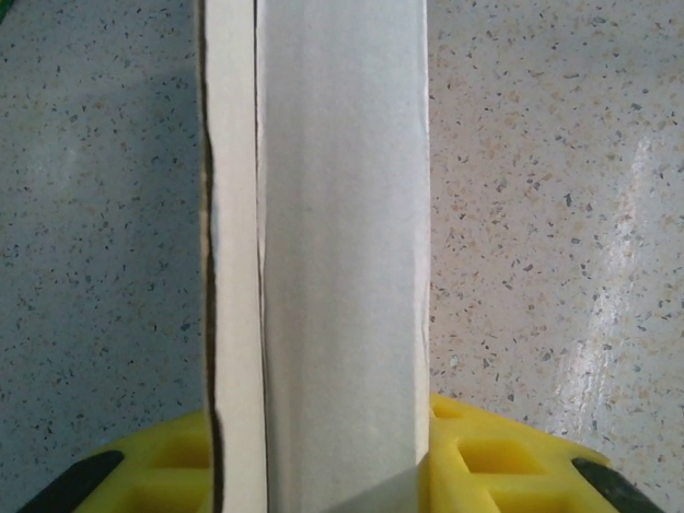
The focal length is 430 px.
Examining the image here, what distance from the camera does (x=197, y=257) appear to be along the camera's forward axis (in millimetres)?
207

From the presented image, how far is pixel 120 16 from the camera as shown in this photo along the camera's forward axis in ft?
0.712

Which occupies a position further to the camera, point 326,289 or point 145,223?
point 145,223

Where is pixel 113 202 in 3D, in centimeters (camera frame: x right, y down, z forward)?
(-11.6, -2.7, 21.4)

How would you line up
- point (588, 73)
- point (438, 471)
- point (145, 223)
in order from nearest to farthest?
1. point (438, 471)
2. point (588, 73)
3. point (145, 223)

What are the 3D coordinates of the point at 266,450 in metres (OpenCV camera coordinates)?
(-0.012, 0.032, 0.070)

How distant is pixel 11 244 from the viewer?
221 millimetres

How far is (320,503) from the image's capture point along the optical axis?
66 millimetres

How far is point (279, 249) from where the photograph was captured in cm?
6.7

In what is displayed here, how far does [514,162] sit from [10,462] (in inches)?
11.41

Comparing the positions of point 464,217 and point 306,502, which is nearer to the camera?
point 306,502

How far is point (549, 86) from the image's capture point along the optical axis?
18.7 centimetres

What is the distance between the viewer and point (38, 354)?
0.217 m

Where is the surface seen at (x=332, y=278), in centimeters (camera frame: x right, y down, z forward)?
(-0.2, 0.3, 6.7)

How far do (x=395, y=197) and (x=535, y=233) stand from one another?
0.141m

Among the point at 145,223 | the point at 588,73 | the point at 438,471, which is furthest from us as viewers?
the point at 145,223

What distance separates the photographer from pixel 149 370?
20.8 centimetres

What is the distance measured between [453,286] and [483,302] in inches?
0.57

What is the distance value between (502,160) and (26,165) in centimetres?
24.0

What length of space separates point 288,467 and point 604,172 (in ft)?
0.598

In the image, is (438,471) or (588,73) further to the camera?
(588,73)

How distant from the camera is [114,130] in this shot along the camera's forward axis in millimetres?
215

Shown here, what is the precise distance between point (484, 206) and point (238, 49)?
0.490 ft
